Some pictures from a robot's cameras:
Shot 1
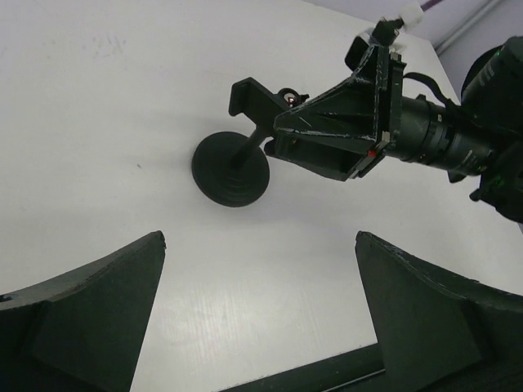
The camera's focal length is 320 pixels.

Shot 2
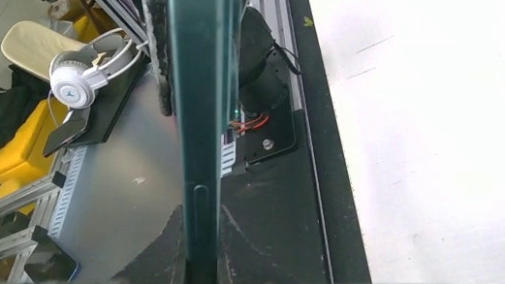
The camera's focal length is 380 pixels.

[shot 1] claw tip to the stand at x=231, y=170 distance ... 29 centimeters
